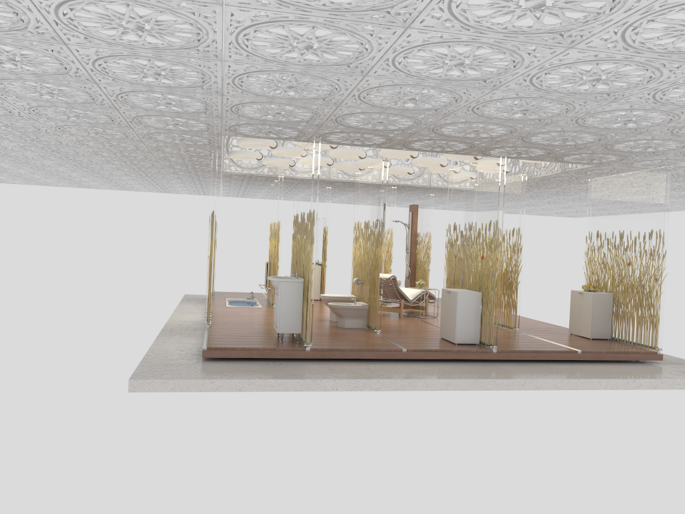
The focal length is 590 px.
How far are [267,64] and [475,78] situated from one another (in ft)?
5.93

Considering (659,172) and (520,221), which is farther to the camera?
(520,221)

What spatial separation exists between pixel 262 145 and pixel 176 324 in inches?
141

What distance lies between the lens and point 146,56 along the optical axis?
4970mm

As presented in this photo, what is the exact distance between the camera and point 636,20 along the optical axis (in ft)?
12.3

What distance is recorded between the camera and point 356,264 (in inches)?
404

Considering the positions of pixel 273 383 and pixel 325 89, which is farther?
pixel 273 383

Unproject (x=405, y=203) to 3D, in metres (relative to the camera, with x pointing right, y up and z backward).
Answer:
(2.09, 1.78, -19.61)

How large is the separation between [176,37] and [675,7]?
3376mm

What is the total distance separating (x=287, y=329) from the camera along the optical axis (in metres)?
7.66

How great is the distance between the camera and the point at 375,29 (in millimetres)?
4120

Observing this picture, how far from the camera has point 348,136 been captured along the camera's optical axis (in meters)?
8.20

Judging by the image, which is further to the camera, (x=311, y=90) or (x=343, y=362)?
(x=343, y=362)

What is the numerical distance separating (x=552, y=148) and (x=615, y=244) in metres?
2.11

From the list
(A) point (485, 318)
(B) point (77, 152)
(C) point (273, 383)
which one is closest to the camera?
(C) point (273, 383)

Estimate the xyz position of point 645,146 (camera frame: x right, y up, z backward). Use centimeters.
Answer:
(406, 147, -795)

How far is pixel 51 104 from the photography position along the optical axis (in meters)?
6.98

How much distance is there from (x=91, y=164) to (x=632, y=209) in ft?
34.7

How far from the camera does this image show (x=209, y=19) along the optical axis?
4.08m

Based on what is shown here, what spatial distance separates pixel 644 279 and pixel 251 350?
575 centimetres

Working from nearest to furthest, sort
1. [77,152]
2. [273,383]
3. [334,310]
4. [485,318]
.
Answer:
[273,383]
[485,318]
[334,310]
[77,152]

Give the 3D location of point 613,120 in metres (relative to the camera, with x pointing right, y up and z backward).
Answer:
(2.98, 1.50, -6.52)

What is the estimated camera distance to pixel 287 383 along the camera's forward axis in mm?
6332
